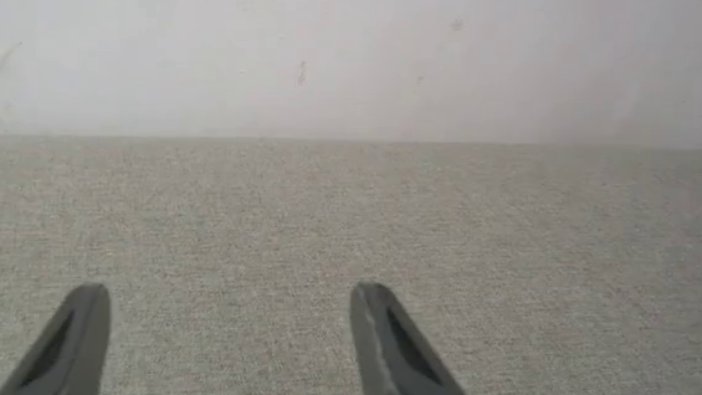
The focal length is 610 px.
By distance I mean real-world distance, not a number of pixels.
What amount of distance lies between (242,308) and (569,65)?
0.472 meters

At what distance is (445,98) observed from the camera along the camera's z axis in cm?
58.5

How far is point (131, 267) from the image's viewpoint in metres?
0.243

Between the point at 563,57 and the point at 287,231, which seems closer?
the point at 287,231

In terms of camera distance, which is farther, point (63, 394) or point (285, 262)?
point (285, 262)

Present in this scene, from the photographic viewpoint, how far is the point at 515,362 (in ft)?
0.787

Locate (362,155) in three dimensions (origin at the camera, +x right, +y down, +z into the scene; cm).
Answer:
(0.5, -2.4, 36.4)

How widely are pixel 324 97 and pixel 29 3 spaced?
0.815 feet

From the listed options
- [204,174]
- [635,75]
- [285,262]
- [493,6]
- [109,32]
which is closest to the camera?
[285,262]

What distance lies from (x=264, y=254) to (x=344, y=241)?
40mm

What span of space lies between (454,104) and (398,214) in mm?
303

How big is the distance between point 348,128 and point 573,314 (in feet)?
1.093

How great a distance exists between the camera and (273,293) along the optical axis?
0.246 metres

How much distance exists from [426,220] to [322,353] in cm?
11.0

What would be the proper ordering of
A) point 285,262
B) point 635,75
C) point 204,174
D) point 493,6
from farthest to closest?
point 635,75 > point 493,6 > point 204,174 > point 285,262

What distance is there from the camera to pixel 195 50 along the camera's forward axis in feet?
1.574

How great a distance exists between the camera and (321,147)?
14.54 inches

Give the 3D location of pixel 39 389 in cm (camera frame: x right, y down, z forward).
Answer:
(-3.9, 2.4, 7.2)

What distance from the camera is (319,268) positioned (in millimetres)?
265

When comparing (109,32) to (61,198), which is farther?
(109,32)

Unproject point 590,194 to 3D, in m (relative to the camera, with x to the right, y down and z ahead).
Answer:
(0.130, -0.002, 0.364)

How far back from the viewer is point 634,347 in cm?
26.0

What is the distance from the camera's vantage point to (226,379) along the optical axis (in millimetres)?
204
